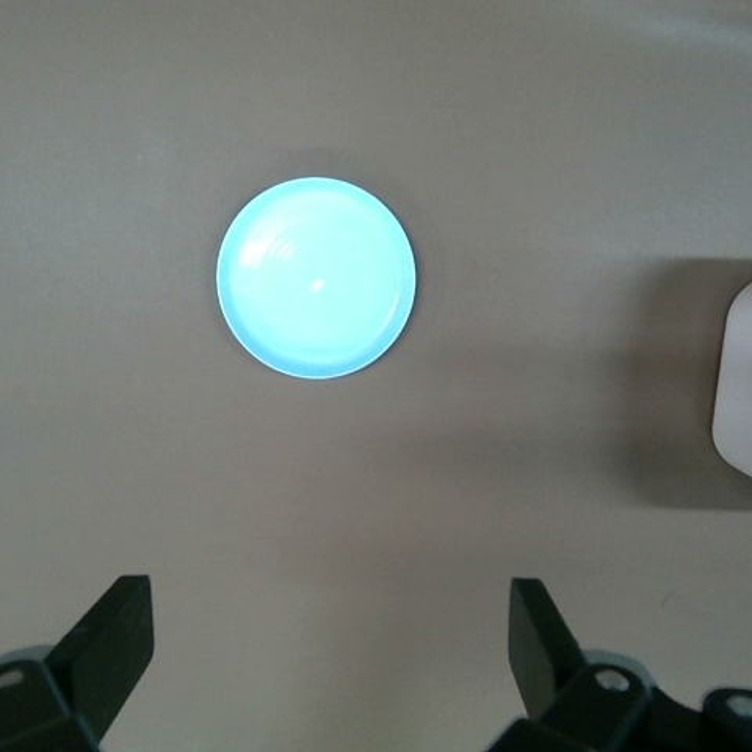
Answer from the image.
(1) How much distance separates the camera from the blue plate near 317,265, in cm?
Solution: 57.9
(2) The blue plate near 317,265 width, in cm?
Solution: 18.7
